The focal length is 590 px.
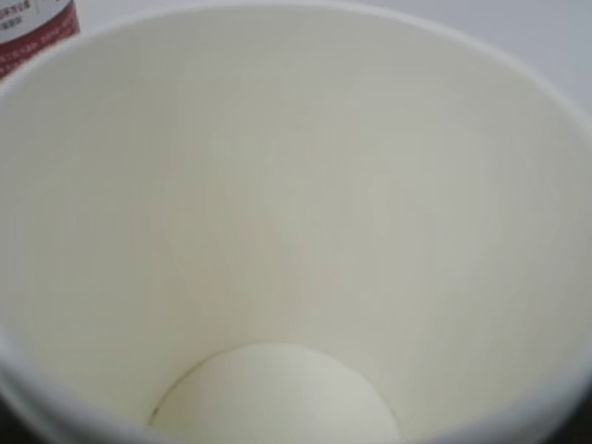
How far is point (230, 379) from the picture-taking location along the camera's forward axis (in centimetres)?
14.6

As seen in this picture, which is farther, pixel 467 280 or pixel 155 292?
pixel 155 292

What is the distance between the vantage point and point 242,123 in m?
0.112

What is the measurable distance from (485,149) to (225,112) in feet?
0.155

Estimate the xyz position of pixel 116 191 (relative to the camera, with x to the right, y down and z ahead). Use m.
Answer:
(-0.033, -0.005, 0.107)

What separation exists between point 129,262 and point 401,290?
0.056 m

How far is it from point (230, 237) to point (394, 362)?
46 mm

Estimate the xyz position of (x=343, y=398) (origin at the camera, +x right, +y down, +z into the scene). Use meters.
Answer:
(0.011, 0.041, 0.143)

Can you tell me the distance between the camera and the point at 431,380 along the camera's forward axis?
122 mm

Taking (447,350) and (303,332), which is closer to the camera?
(447,350)

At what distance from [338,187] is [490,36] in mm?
191

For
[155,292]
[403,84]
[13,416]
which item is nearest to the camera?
[13,416]

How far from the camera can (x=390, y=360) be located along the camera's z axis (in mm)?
136

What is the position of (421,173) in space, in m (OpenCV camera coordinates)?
(0.024, -0.009, 0.111)

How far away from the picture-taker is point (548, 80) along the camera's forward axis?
0.248 meters

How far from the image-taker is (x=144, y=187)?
4.38 inches

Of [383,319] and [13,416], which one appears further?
[383,319]

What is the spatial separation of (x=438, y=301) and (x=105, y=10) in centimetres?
23.4

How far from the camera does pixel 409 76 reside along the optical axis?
104 millimetres

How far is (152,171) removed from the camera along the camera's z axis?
11.1cm

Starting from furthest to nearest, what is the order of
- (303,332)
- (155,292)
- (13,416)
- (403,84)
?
(303,332), (155,292), (403,84), (13,416)

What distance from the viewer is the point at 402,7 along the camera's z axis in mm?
293
